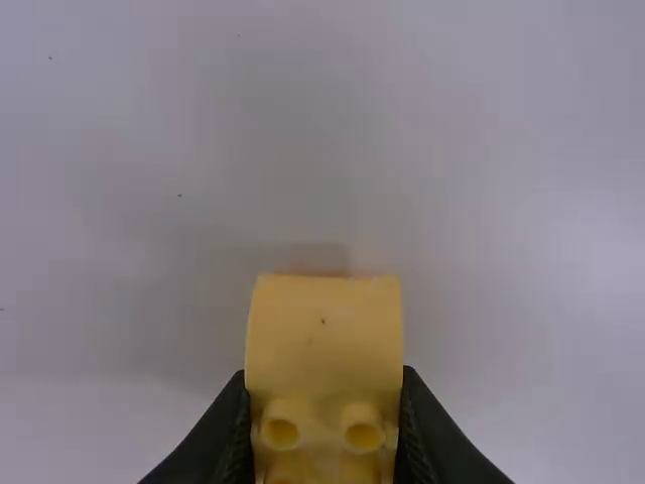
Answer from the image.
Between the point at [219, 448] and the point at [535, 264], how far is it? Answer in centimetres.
It's about 9.0 cm.
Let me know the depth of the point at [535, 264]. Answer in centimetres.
10.6 cm.
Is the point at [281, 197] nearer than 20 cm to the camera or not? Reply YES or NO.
YES
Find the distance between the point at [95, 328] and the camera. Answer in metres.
Somewhere near 0.104 m.
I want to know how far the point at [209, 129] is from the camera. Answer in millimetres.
88 mm from the camera.
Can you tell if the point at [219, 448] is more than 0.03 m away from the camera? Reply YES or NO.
YES
